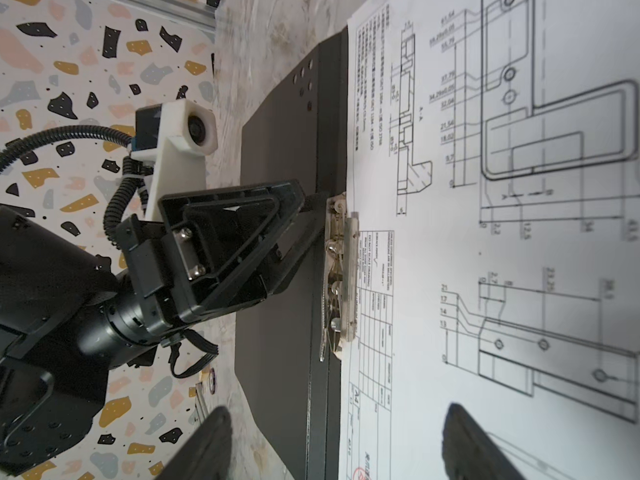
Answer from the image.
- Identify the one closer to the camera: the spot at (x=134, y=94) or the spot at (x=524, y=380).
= spot at (x=524, y=380)
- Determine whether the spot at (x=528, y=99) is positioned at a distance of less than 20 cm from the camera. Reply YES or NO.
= YES
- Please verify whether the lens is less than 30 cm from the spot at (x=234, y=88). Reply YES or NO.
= NO
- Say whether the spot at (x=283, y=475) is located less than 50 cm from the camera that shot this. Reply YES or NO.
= YES
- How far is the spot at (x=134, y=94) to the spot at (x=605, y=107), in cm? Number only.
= 75.2
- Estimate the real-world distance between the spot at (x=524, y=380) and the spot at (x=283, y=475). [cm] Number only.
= 25.9
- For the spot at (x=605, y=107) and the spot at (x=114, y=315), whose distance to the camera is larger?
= spot at (x=114, y=315)
